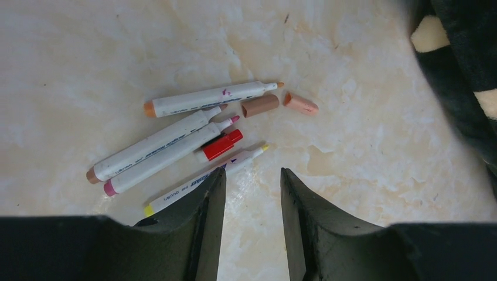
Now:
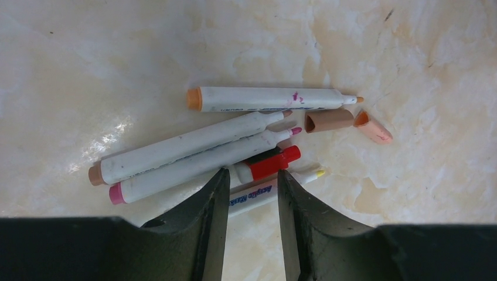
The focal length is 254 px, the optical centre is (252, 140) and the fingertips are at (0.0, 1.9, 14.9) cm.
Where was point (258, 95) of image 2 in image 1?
[195, 97]
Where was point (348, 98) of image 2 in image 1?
[269, 85]
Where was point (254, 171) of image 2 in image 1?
[207, 154]
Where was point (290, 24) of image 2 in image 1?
[210, 42]
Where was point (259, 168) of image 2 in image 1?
[211, 150]
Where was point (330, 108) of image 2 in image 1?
[257, 96]
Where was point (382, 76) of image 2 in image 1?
[297, 63]
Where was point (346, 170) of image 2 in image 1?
[290, 142]
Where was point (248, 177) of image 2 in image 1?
[204, 159]
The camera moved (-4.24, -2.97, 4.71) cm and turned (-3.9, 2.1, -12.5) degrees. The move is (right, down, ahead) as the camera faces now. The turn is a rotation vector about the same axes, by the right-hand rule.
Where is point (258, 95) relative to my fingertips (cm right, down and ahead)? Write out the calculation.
Same point in image 1: (195, 97)
Lens distortion: small
Corrected for the turn = (195, 97) rotated by (3.9, -2.1, 12.5) degrees = (197, 66)
Disparity in x = 197 − 258 = -61 px
Pixels from centre = 197 − 252 = -55 px
Depth = (focal length × move right − pixels from centre × move ahead) / disparity = (254 × (-4.24) − (-55) × 4.71) / (-61) = (-1076.96 − (-259.05)) / (-61) = -817.91 / (-61) = 13.4 cm
Right of the camera = (x − centre x) × depth / focal length = (258 − 252) × 13.4 / 254 = 0.3 cm
Down from the camera = (y − centre y) × depth / focal length = (95 − 140) × 13.4 / 254 = -2.4 cm
From the fingertips = (right, down, depth) − fingertips = (0.3, -2.4, 13.4) − (0.0, 1.9, 14.9) = (0.3, -4.3, -1.5) cm
Would the fingertips close on that exact spot? no
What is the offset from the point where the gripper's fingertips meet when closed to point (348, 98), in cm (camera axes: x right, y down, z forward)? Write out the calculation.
Same point in image 1: (269, 85)
Lens distortion: small
Corrected for the turn = (269, 85) rotated by (3.9, -2.1, 12.5) degrees = (273, 71)
Disparity in x = 273 − 348 = -75 px
Pixels from centre = 273 − 252 = 21 px
Depth = (focal length × move right − pixels from centre × move ahead) / disparity = (254 × (-4.24) − 21 × 4.71) / (-75) = (-1076.96 − 98.91) / (-75) = -1175.87 / (-75) = 15.7 cm
Right of the camera = (x − centre x) × depth / focal length = (348 − 252) × 15.7 / 254 = 5.9 cm
Down from the camera = (y − centre y) × depth / focal length = (98 − 140) × 15.7 / 254 = -2.6 cm
From the fingertips = (right, down, depth) − fingertips = (5.9, -2.6, 15.7) − (0.0, 1.9, 14.9) = (5.9, -4.5, 0.8) cm
Would the fingertips close on that exact spot? no
